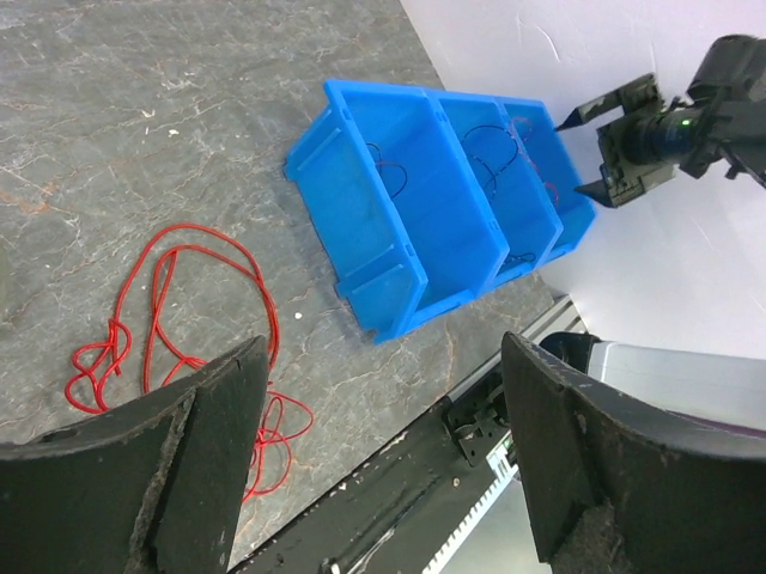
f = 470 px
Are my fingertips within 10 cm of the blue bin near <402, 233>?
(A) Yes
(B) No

B

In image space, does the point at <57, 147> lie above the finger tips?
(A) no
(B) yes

B

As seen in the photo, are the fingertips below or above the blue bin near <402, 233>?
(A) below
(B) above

A

